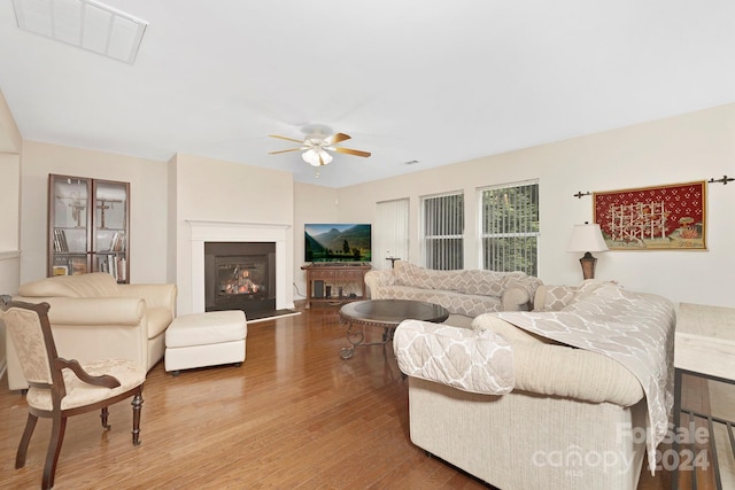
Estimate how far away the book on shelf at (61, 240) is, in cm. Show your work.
Endpoints: (57, 229), (61, 252)
True span ≈ 30.3 cm
Apparent span = √((61 - 57)² + (252 - 229)²) = 23 px
Focal length ≈ 310 px
Depth = focal length · true span / apparent span = 310 · 30.3 / 23 = 408.4 cm
